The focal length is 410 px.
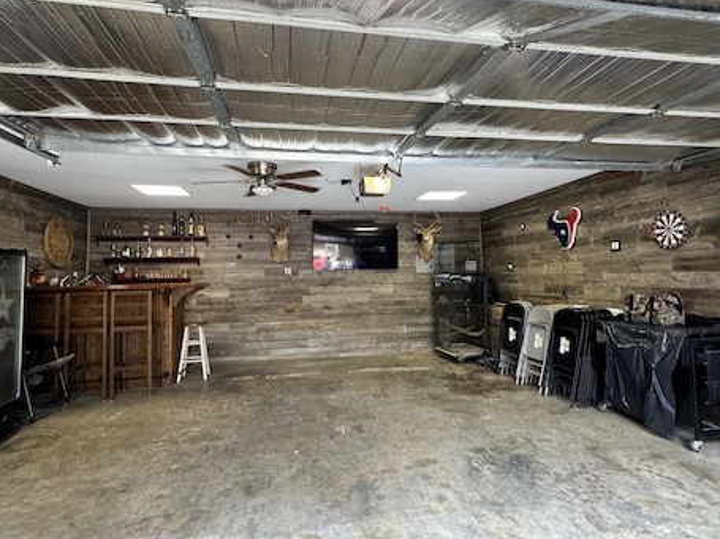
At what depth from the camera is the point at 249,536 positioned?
7.66ft

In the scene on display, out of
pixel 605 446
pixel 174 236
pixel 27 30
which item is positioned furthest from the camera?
pixel 174 236

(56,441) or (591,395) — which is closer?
(56,441)

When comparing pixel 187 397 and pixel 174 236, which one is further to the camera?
pixel 174 236

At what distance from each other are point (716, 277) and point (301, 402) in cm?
420

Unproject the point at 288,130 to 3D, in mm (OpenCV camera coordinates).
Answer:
(-536, -1047, 3015)

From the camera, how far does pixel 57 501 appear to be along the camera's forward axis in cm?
267

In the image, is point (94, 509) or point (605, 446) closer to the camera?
point (94, 509)

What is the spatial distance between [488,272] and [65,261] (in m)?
6.66

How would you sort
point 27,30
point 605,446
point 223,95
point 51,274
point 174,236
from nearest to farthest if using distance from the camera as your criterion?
point 27,30, point 223,95, point 605,446, point 51,274, point 174,236

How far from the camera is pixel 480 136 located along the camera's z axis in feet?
10.2

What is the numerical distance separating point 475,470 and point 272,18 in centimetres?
309

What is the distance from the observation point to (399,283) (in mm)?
7394

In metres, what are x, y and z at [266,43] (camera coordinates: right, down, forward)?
(-0.44, -1.07, 1.88)

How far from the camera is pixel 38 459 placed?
326 cm

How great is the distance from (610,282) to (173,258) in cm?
617

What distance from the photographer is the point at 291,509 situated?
2586mm

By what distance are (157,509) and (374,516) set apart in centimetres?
132

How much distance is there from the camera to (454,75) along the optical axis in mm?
2209

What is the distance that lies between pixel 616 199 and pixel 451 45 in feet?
12.2

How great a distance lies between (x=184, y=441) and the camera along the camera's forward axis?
359cm

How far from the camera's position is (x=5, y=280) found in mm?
3844

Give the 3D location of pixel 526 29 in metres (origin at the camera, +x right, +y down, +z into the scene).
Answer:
(0.73, -1.06, 1.77)
